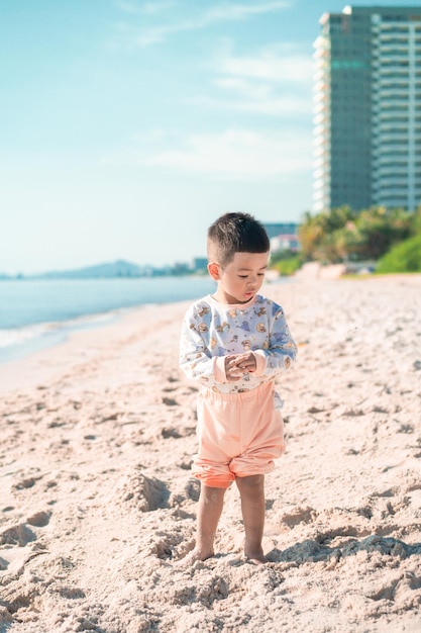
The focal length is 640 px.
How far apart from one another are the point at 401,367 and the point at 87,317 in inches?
685

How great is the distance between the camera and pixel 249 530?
254 cm

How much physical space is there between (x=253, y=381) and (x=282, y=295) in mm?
19317

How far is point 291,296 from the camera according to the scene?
19891 mm

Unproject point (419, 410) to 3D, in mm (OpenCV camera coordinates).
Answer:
(1395, 623, 4289)

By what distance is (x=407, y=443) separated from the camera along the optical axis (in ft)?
12.0

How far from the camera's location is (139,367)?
7801mm

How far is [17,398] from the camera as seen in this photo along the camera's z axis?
6.35m

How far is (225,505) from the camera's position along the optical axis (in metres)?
3.14

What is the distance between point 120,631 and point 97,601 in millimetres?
242

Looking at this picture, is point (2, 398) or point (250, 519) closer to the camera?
point (250, 519)

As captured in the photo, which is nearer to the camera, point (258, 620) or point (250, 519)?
point (258, 620)

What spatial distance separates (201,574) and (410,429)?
2.01 meters

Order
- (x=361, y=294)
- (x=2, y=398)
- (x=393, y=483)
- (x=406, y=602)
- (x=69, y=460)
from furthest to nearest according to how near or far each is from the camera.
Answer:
(x=361, y=294), (x=2, y=398), (x=69, y=460), (x=393, y=483), (x=406, y=602)

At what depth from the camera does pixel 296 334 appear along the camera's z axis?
878 centimetres

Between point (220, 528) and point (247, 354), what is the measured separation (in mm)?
947

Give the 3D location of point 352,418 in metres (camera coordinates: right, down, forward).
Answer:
(0.96, 0.69, 4.36)

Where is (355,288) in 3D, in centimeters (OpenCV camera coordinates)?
(520, -99, 2298)

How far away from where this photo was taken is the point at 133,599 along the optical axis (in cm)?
223

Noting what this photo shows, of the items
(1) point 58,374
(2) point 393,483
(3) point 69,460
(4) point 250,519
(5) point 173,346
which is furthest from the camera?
(5) point 173,346

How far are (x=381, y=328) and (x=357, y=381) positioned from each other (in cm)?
334

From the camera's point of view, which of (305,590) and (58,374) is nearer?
(305,590)

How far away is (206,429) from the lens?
2.52 metres
